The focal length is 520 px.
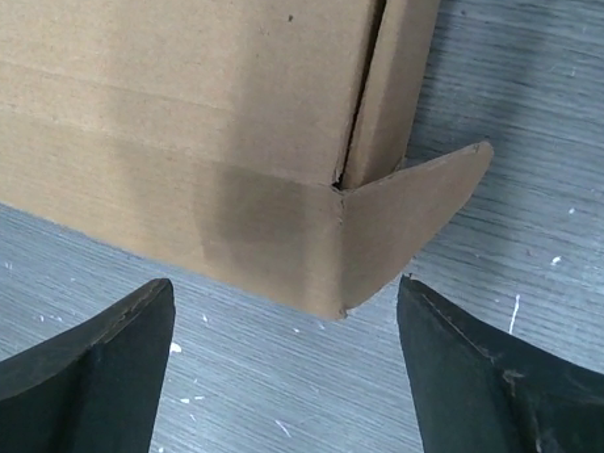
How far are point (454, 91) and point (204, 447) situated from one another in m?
0.20

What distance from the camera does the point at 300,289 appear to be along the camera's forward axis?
0.14 meters

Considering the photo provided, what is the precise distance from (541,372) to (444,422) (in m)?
0.03

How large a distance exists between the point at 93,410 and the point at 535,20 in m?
0.16

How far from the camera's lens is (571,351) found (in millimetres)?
181

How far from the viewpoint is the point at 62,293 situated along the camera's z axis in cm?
26.2

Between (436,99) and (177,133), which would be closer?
(177,133)

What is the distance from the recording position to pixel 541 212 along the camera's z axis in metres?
0.17

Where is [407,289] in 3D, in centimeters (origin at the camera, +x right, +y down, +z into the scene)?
(2.8, 1.7, 14.0)

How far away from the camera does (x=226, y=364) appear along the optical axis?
0.24 m

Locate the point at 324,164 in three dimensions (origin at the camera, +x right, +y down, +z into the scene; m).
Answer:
(0.005, -0.014, 0.121)

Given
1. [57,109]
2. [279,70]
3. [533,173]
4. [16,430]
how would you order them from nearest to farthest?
[16,430], [279,70], [57,109], [533,173]

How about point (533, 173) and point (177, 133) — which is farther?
point (533, 173)

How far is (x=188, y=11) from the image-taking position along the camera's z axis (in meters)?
0.13

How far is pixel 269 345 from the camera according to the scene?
22.5 cm

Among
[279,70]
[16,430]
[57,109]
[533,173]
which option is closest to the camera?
[16,430]

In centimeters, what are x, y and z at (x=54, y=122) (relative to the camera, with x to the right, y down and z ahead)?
(-7.4, -3.1, 15.2)

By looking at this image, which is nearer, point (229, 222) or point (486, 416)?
point (486, 416)

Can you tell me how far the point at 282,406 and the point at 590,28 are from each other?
0.18 m

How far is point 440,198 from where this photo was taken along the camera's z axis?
0.474 ft

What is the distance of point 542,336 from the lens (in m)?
0.18

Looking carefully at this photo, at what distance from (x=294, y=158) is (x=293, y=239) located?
0.02 m

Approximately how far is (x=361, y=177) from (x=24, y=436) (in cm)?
8.4
